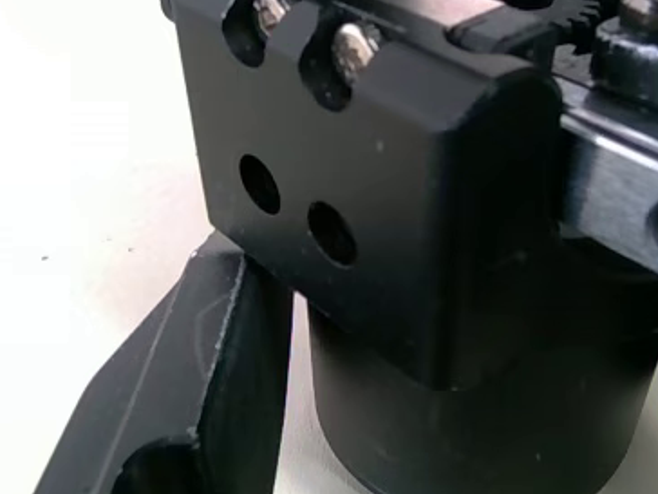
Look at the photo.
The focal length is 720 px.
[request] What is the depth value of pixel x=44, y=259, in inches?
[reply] 5.2in
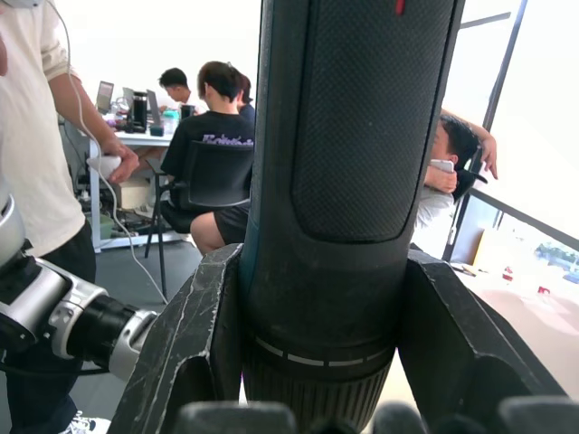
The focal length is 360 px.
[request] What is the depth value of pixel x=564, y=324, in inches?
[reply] 24.0in
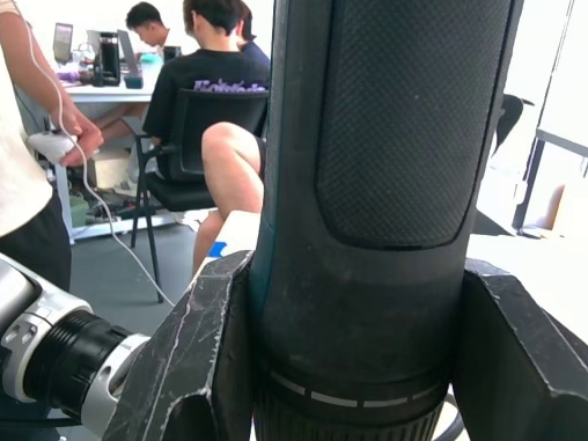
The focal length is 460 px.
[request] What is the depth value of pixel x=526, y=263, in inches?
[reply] 24.1in
